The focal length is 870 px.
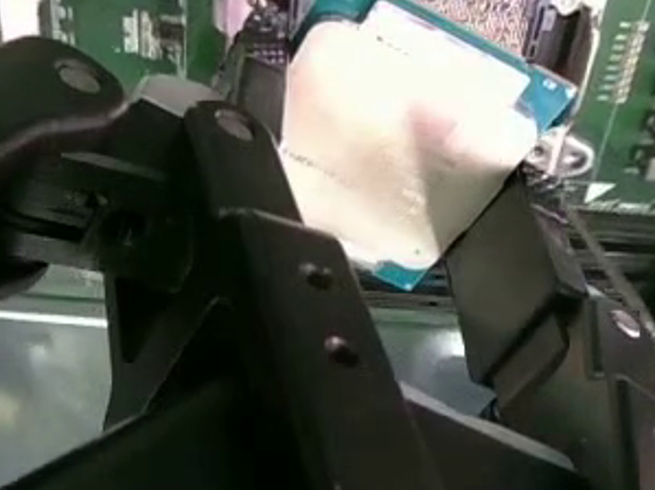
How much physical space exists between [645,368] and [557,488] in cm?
3.0

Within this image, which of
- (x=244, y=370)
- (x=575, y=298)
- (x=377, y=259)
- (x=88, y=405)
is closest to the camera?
(x=244, y=370)

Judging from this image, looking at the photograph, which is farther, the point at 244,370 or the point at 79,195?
the point at 79,195

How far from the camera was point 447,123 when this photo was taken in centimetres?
14.2

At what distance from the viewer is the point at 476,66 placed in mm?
138

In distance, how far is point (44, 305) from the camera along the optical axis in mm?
256

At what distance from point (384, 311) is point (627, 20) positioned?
106 millimetres

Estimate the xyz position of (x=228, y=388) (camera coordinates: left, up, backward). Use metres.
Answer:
(0.009, -0.013, -0.079)

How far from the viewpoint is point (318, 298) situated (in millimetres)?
83

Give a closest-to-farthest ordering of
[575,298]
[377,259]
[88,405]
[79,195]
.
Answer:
[79,195] → [575,298] → [377,259] → [88,405]

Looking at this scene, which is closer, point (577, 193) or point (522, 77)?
point (522, 77)

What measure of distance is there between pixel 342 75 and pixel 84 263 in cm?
5.4

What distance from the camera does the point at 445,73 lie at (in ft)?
0.448

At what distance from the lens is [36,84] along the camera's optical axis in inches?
3.82

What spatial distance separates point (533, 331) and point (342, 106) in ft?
0.152

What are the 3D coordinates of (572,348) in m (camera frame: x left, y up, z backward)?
(-0.032, -0.014, -0.116)

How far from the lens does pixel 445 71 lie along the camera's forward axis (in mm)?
137

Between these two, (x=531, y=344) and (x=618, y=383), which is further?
(x=531, y=344)

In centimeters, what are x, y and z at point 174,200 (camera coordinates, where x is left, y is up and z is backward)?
(1.8, 0.5, -10.4)

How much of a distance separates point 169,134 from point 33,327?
15.9cm

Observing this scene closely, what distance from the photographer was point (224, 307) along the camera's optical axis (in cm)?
8.7

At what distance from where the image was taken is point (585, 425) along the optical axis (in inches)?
3.91
